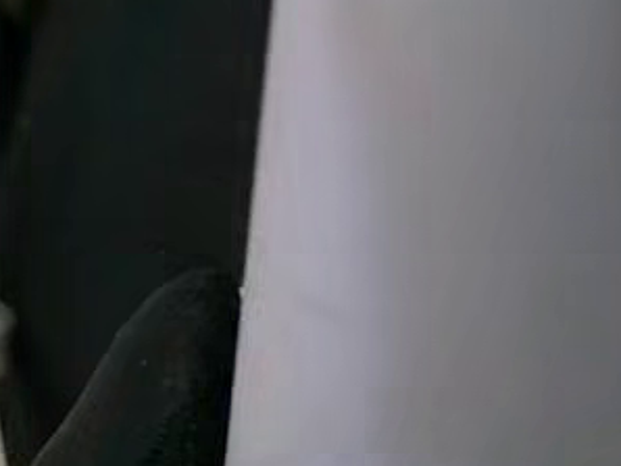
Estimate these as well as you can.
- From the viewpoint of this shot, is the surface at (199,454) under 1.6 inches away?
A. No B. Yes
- A
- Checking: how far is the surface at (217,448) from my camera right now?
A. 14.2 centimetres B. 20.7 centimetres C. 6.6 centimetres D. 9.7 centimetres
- C
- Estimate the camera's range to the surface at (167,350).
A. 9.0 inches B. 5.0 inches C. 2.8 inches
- C
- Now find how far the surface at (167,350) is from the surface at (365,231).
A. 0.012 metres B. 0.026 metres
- B
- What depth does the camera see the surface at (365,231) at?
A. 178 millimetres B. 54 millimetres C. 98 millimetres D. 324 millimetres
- B
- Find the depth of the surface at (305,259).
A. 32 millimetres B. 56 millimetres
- B
